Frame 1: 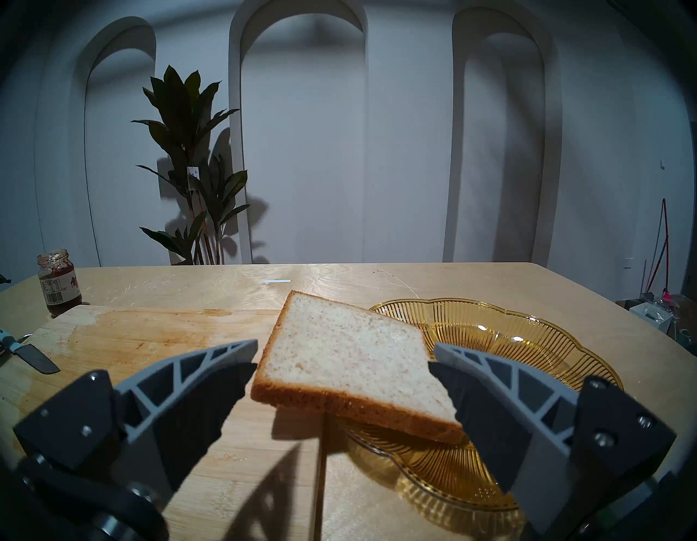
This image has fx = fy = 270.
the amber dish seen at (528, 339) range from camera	0.23m
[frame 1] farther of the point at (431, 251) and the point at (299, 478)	the point at (431, 251)
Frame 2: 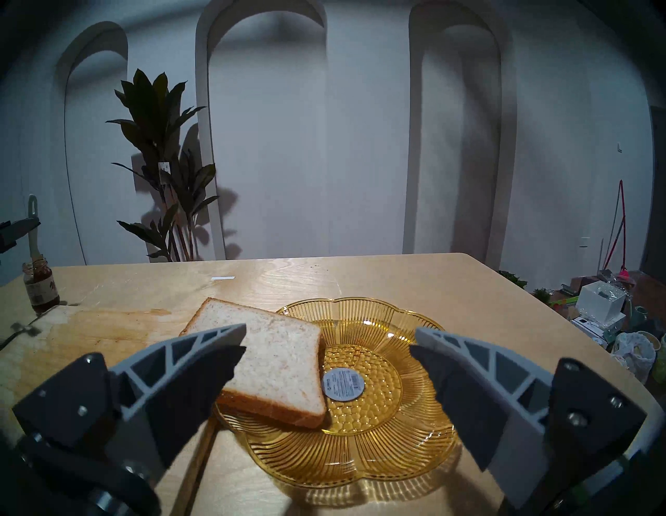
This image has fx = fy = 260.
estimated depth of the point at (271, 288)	0.43m
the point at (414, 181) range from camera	1.80m
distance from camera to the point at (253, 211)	1.81m
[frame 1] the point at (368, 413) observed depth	0.14m
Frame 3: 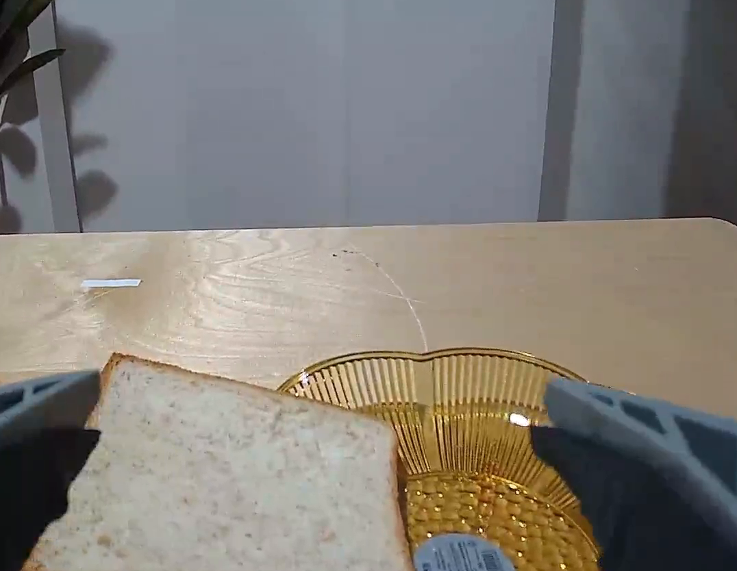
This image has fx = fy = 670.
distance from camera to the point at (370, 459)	0.29m
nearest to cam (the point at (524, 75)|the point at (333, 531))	the point at (333, 531)
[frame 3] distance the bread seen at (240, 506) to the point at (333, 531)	0.03m
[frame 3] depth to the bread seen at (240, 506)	0.24m
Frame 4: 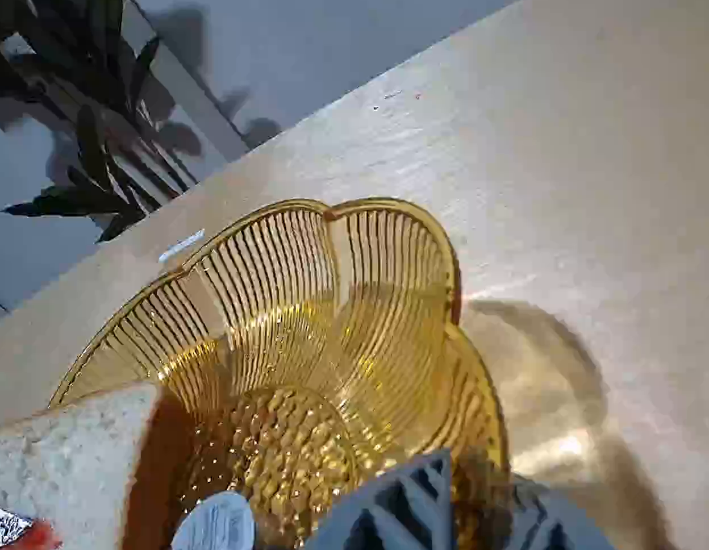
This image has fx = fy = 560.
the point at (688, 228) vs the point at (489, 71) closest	the point at (688, 228)
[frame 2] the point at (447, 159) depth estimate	1.76m
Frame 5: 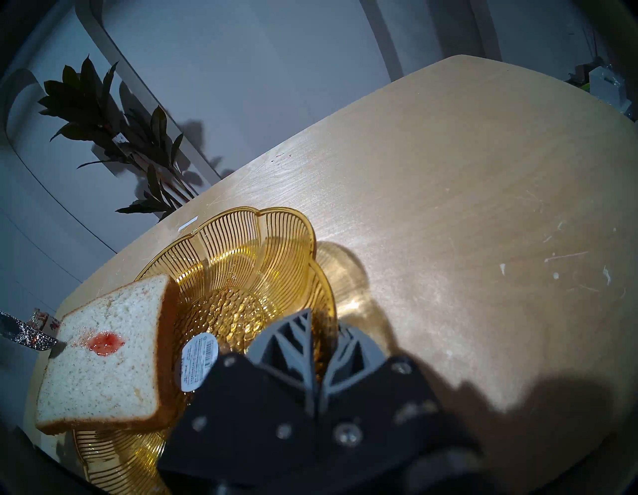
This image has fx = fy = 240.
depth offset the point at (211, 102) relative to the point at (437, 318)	1.30m
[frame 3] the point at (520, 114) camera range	1.68m
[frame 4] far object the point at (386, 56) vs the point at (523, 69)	the point at (386, 56)
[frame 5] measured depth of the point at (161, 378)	0.12m
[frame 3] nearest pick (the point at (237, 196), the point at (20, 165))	the point at (20, 165)
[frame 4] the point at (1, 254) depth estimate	2.16m
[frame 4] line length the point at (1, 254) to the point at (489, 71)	2.31m
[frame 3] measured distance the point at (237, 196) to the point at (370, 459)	1.68m
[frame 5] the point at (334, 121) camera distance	0.36m
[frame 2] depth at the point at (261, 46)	1.47m
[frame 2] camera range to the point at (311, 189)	1.78m
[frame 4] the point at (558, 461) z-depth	0.14m
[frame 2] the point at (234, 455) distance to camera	0.16m
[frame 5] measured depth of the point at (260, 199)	0.31m
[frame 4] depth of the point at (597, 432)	0.14m
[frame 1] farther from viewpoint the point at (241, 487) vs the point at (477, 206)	the point at (477, 206)
